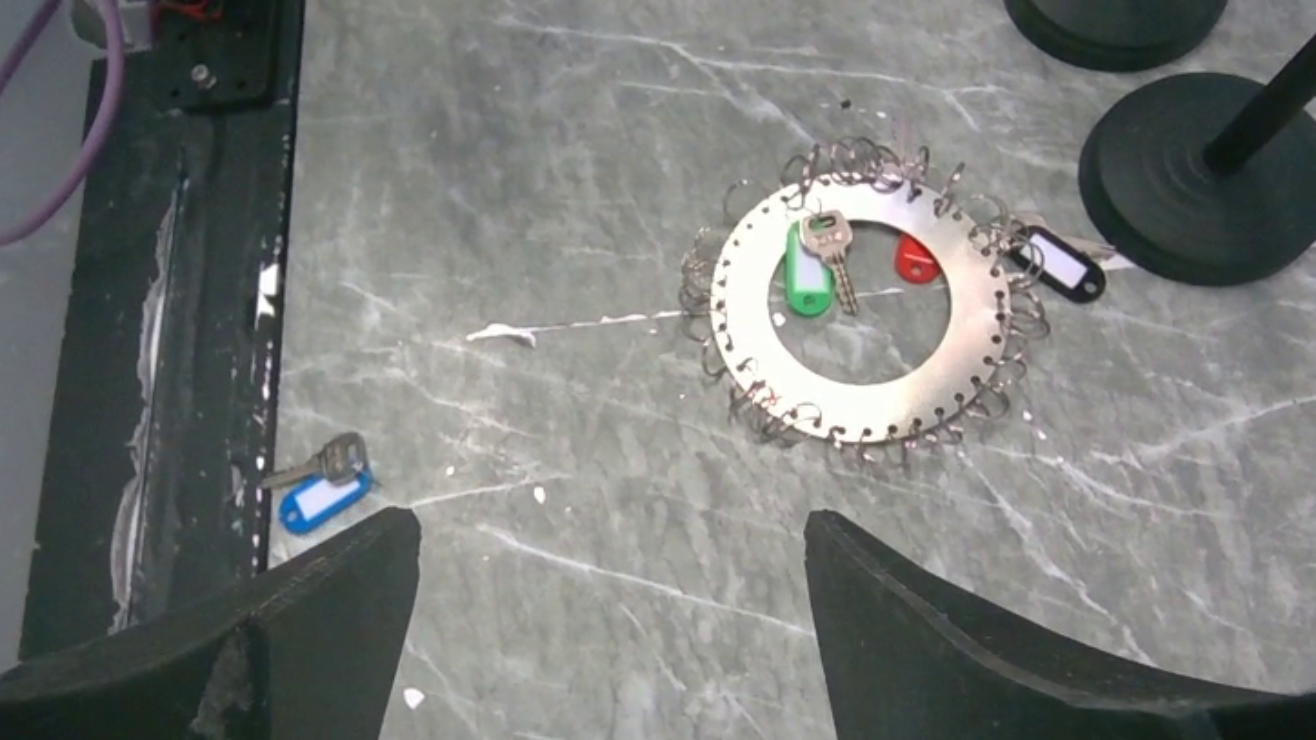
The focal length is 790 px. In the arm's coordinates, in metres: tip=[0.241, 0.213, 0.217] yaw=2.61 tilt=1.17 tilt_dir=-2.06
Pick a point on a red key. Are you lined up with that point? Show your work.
Red key: pixel (918, 268)
Spot straight below the gripper: (672, 615)
Error right in the image ≈ 0.123 m
Error up in the image ≈ 0.164 m
Image right, in the arm's axes = (cos(yaw), sin(yaw)) = (cos(2.61), sin(2.61)) = (-0.862, 0.507)
Image up, in the arm's axes = (-sin(yaw), cos(yaw)) = (-0.507, -0.862)
Move = error right * image right + error up * image up = 0.123 * (-0.862, 0.507) + 0.164 * (-0.507, -0.862) = (-0.189, -0.079) m
Goal = tip + move = (0.241, 0.213) + (-0.189, -0.079) = (0.052, 0.134) m
Length of the move = sqrt((-0.189)^2 + (-0.079)^2) = 0.205 m
Lined up (within 0.02 m)? 0.205 >= 0.02, so no
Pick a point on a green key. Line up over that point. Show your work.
Green key: pixel (806, 273)
Spot straight below the gripper: (672, 615)
Error right in the image ≈ 0.069 m
Error up in the image ≈ 0.161 m
Image right, in the arm's axes = (cos(yaw), sin(yaw)) = (cos(2.61), sin(2.61)) = (-0.862, 0.507)
Image up, in the arm's axes = (-sin(yaw), cos(yaw)) = (-0.507, -0.862)
Move = error right * image right + error up * image up = 0.069 * (-0.862, 0.507) + 0.161 * (-0.507, -0.862) = (-0.141, -0.104) m
Goal = tip + move = (0.241, 0.213) + (-0.141, -0.104) = (0.100, 0.109) m
Length of the move = sqrt((-0.141)^2 + (-0.104)^2) = 0.175 m
Lined up before moving (within 0.02 m)? 0.175 >= 0.02, so no
